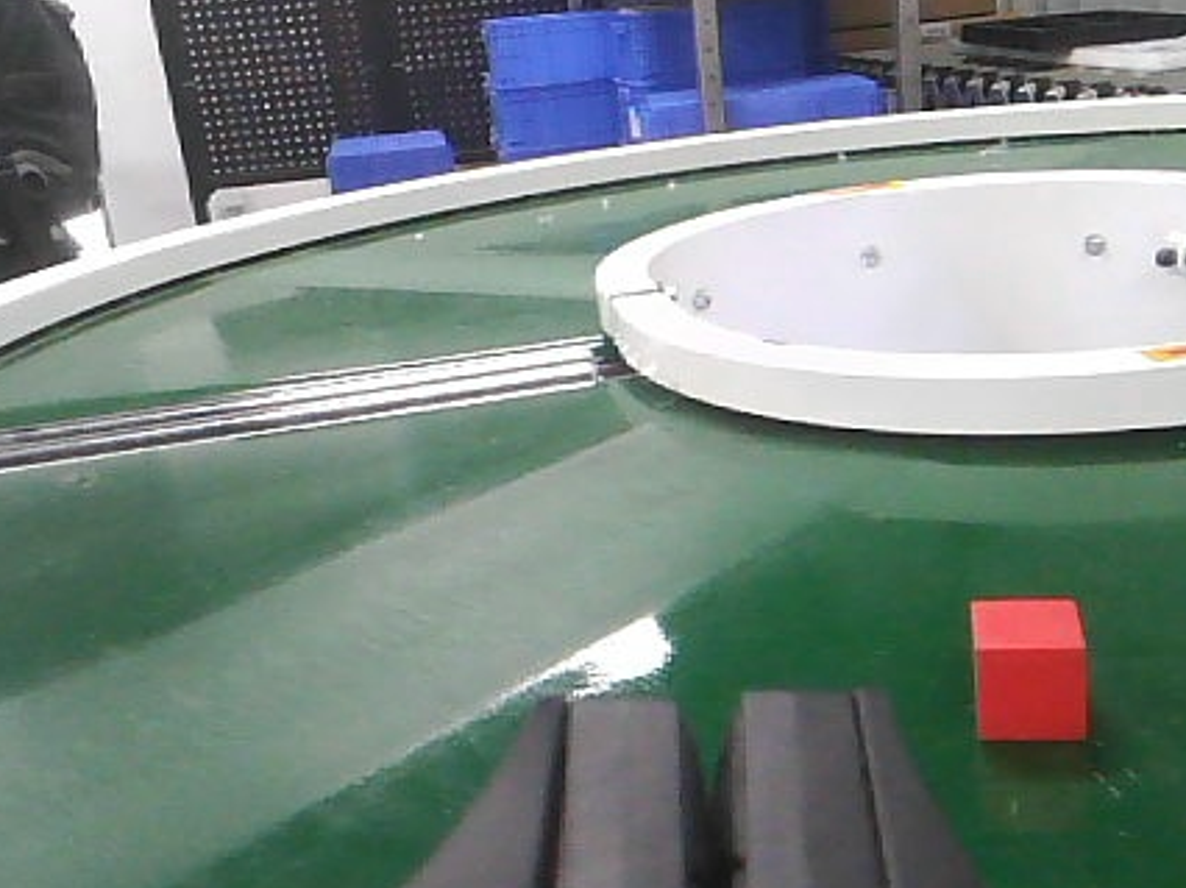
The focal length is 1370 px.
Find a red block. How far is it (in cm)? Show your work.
Location: (1028, 638)
Edges: (1030, 599), (1030, 739)
Size in pixels = 739 - 599 = 140 px
Physical size ~ 4.7 cm
Distance = focal length * physical size / size in pixels = 1370 * 4.7 / 140 = 46.0 cm
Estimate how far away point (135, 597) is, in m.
0.63
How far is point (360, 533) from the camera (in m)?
0.68
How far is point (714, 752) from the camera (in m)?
0.46
